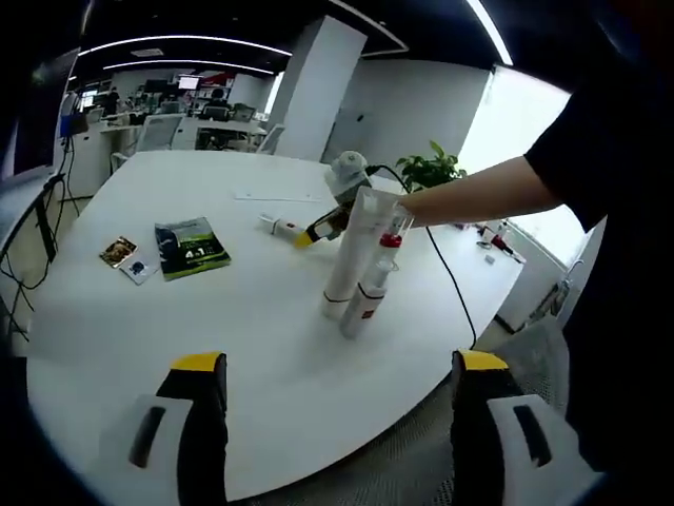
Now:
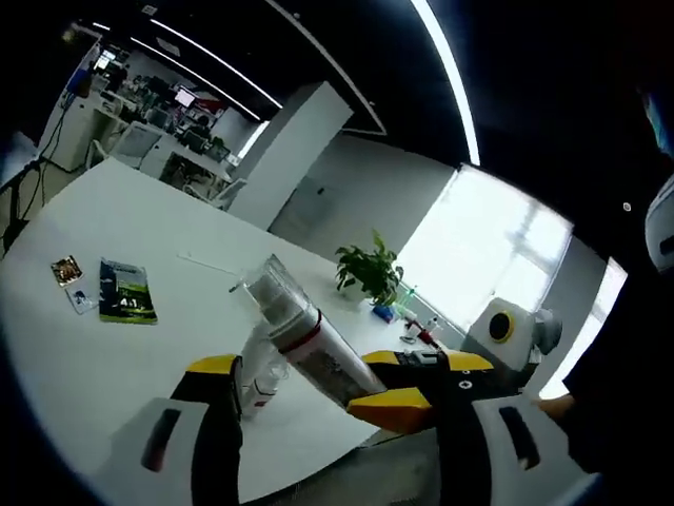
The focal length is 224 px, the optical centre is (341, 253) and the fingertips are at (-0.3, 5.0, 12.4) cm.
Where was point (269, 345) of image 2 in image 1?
[368, 236]
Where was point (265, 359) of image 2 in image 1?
[366, 257]
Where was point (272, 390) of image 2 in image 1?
[380, 291]
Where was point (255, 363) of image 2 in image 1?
[356, 263]
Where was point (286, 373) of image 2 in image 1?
[395, 264]
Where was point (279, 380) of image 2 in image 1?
[388, 274]
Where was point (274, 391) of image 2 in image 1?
[383, 292]
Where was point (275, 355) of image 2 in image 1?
[377, 248]
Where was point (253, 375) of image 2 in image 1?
[354, 280]
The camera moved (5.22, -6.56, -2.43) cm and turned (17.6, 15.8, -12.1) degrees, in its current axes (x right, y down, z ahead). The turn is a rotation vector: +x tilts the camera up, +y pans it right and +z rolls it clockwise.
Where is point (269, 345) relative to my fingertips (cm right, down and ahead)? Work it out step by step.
Same point in image 1: (368, 236)
Lens distortion: too large to triangulate
Estimated depth ≈ 26.4 cm
Right of the camera ≈ -9.5 cm
Down from the camera ≈ 12.0 cm
Offset = (right, down, depth) - fingertips = (-9.5, 12.0, 26.4) - (-0.3, 5.0, 12.4) = (-9.2, 7.0, 14.0) cm
Between the fingers? no
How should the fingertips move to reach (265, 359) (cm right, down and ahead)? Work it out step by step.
Same point in image 1: (366, 257)
Lens distortion: too large to triangulate
Estimated depth ≈ 27.0 cm
Right of the camera ≈ -10.4 cm
Down from the camera ≈ 14.7 cm
Offset = (right, down, depth) - fingertips = (-10.4, 14.7, 27.0) - (-0.3, 5.0, 12.4) = (-10.1, 9.7, 14.6) cm
Between the fingers? no
